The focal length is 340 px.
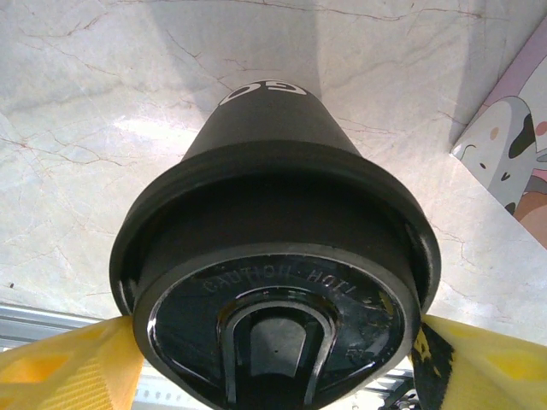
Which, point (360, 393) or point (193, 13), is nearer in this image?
point (193, 13)

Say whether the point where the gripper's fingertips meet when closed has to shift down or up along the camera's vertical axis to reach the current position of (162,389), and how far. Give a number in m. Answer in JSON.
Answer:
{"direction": "down", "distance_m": 0.155}

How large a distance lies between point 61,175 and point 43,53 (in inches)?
2.66

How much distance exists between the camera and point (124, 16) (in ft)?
0.480

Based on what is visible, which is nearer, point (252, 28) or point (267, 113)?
point (267, 113)

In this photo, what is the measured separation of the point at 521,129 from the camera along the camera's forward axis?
5.56 inches

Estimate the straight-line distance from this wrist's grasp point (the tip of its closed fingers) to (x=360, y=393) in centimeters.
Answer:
32.0

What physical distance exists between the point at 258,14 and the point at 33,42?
0.338 feet

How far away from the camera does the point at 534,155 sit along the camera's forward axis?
0.134 m

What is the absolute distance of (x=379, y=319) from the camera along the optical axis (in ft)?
0.249

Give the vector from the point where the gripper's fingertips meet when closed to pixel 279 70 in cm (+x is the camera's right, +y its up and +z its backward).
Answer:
(0.4, 10.0, -6.8)

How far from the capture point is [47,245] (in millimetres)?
224

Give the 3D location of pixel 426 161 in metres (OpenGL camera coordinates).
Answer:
(0.090, 0.026, -0.192)

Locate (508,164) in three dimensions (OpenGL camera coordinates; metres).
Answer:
(0.104, 0.018, -0.145)

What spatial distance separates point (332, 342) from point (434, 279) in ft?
0.097

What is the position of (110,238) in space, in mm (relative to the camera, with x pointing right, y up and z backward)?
(-106, -22, -222)

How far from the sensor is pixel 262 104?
115mm

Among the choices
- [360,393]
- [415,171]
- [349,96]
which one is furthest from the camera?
[360,393]

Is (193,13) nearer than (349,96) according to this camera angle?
Yes

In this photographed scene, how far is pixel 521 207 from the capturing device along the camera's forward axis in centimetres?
13.7

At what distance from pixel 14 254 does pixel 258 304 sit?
0.235 meters

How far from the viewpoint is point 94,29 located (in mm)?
149

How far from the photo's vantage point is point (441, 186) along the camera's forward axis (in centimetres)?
20.3

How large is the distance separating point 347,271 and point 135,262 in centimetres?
4.9

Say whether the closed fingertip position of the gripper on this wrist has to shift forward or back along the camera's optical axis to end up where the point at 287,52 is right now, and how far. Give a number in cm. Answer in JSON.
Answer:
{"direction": "forward", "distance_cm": 6.4}

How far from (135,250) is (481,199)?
21.2 cm

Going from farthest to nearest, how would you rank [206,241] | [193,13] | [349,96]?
[349,96]
[193,13]
[206,241]
